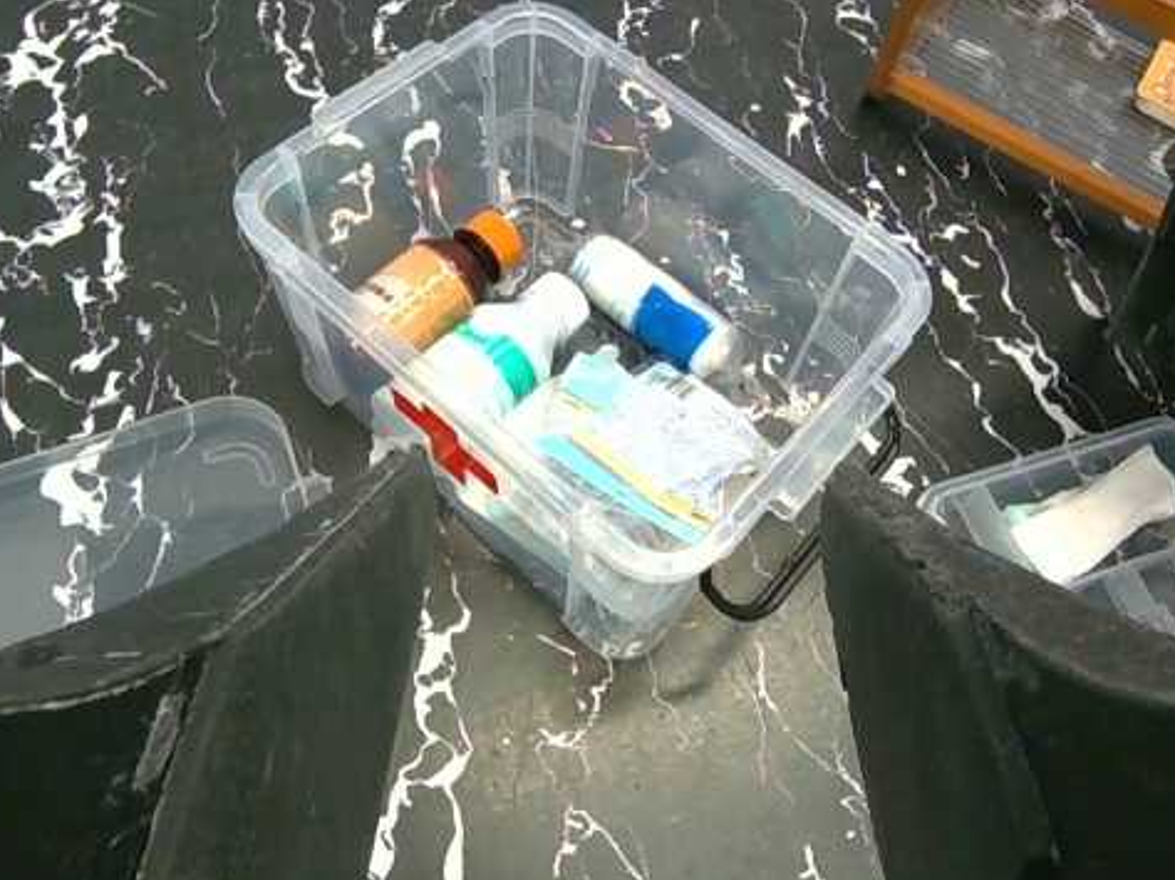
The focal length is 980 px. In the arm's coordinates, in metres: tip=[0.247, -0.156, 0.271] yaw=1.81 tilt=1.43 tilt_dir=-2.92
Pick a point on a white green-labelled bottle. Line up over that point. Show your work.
White green-labelled bottle: pixel (494, 355)
Going straight down, the gripper lands at: (537, 768)
Offset right in the picture ≈ -0.030 m
Offset up in the picture ≈ 0.153 m
Picture right, in the arm's axes = (cos(yaw), sin(yaw)) = (cos(1.81), sin(1.81)) = (-0.237, 0.972)
Picture up, in the arm's axes = (-sin(yaw), cos(yaw)) = (-0.972, -0.237)
Move = offset right * picture right + offset up * picture up = -0.030 * (-0.237, 0.972) + 0.153 * (-0.972, -0.237) = (-0.142, -0.065) m
Target = tip + move = (0.247, -0.156) + (-0.142, -0.065) = (0.105, -0.221) m
Length of the move = sqrt((-0.142)^2 + (-0.065)^2) = 0.156 m
Lined up already (within 0.02 m)? 0.156 >= 0.02, so no
